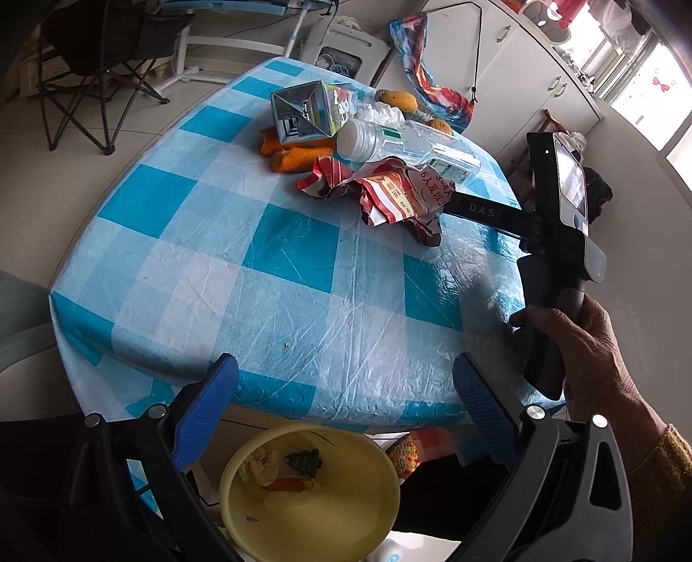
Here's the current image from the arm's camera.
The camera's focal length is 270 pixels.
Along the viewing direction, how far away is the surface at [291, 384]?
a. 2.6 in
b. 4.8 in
b
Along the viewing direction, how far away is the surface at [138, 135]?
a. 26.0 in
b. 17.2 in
a
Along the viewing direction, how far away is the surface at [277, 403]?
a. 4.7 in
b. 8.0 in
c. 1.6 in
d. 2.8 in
a
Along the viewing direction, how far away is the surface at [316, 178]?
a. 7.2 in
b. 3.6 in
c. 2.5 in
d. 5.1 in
a
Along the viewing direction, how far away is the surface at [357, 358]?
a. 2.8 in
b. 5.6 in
b
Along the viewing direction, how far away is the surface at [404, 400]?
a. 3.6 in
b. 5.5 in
b
